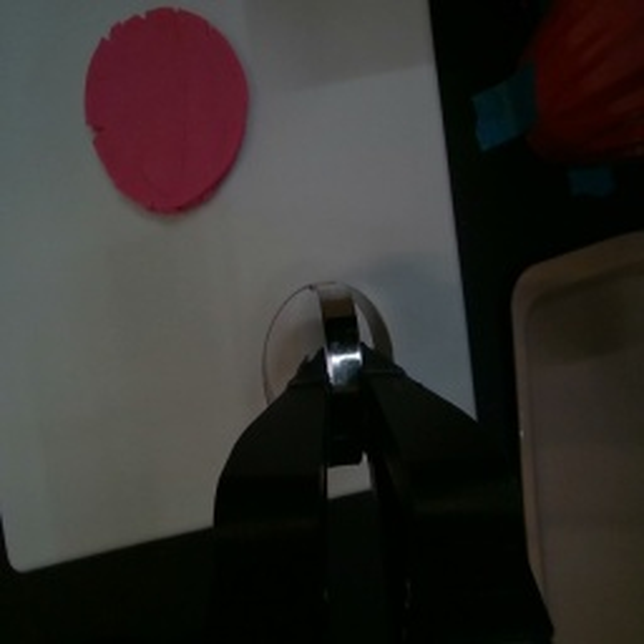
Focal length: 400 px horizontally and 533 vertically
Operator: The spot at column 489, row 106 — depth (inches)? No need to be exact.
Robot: 9 inches
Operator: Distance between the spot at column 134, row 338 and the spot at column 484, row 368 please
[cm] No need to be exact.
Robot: 20 centimeters
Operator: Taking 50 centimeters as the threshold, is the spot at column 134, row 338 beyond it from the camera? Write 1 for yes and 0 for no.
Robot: 0
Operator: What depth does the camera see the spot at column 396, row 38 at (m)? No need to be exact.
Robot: 0.21 meters
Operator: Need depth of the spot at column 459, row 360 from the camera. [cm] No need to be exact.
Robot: 22 centimeters
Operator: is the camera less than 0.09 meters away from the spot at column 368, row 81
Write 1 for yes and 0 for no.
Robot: 0
